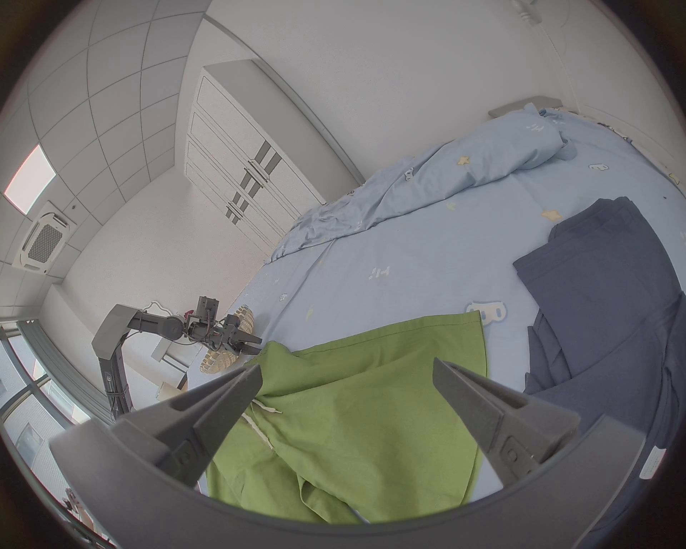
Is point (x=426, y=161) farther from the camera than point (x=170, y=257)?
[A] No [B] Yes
A
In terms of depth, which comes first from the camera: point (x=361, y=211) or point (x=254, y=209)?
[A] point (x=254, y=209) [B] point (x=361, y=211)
B
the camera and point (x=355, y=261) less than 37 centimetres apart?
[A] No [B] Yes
A
